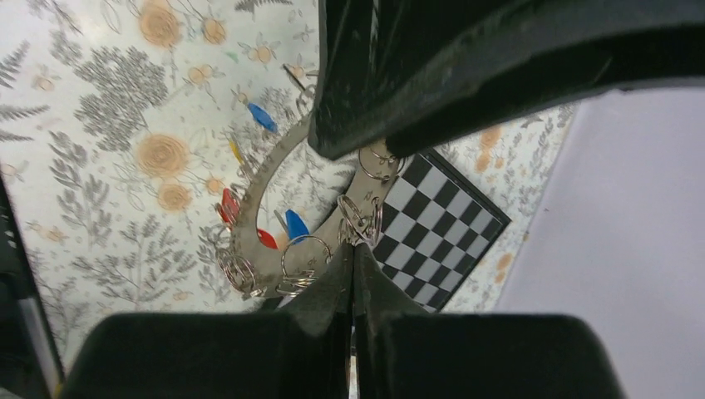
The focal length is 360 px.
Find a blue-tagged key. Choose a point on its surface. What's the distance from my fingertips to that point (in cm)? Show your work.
Where the fingertips would meet: at (353, 247), depth: about 14.9 cm
Blue-tagged key: at (263, 120), depth: about 34.5 cm
Forward = object depth - fingertip depth = 34.5 - 14.9 = 19.6 cm
Right of the fingertips: about -8.8 cm
Down from the fingertips: about -9.9 cm
Straight-line distance = sqrt(forward^2 + right^2 + down^2) = sqrt(19.6^2 + (-8.8)^2 + (-9.9)^2) = 23.7 cm
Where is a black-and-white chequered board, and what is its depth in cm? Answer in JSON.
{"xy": [444, 224], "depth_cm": 51.5}
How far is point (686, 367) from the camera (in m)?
0.51
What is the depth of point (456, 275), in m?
0.59
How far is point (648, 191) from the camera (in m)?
0.53
